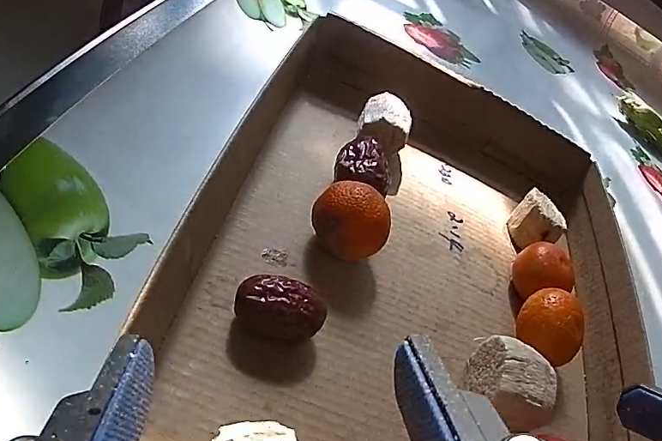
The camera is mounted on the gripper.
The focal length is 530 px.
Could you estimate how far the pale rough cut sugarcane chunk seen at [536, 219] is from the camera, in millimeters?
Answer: 256 mm
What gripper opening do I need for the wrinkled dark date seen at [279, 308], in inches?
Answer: 0.9 in
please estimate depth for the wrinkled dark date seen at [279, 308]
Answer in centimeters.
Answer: 17.5 cm
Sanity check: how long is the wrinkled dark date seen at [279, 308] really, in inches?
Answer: 1.3 in
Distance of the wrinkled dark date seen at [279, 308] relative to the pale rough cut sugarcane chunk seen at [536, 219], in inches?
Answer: 6.4 in
